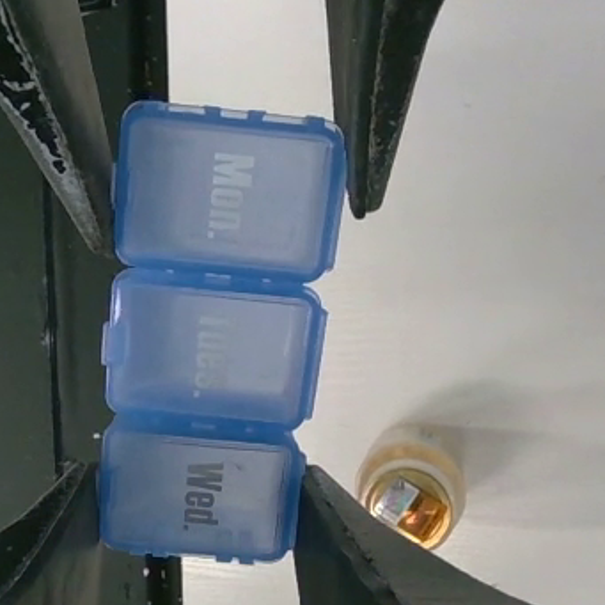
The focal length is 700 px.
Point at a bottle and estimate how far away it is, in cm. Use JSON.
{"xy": [408, 478], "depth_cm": 29.4}
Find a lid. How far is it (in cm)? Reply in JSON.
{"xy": [224, 190], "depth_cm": 12.8}
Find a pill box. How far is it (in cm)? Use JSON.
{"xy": [212, 348], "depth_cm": 13.5}
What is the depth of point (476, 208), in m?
0.363
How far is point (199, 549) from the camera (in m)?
0.144
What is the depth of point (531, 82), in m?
0.351
